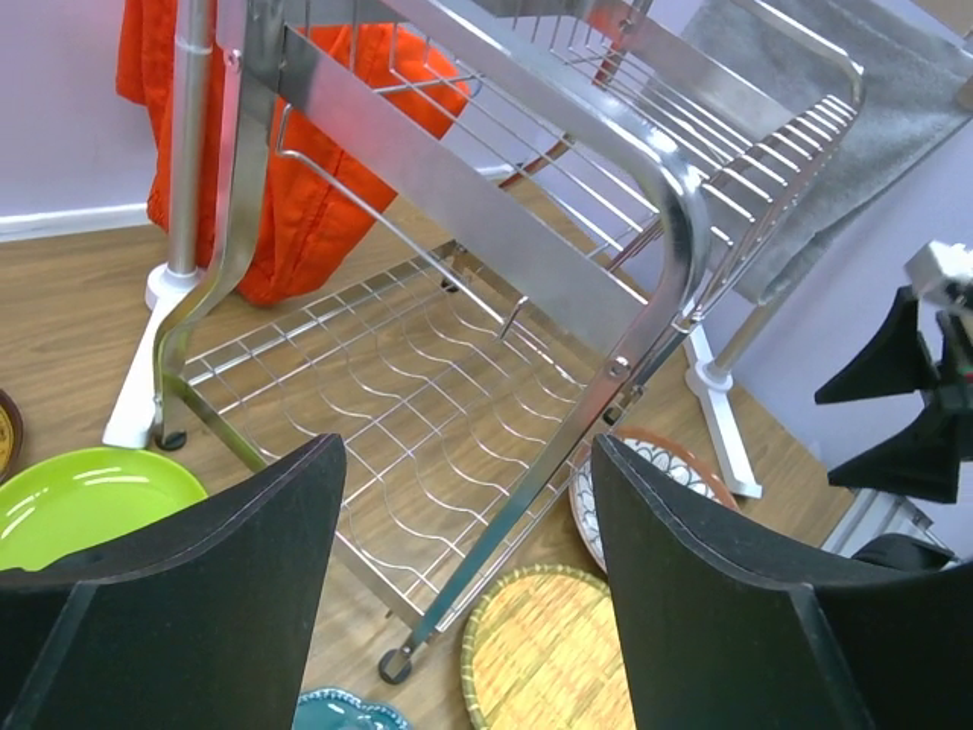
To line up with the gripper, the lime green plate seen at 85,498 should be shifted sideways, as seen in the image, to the right.
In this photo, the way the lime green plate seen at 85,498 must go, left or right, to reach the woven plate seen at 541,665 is right.
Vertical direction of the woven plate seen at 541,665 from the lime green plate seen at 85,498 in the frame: down
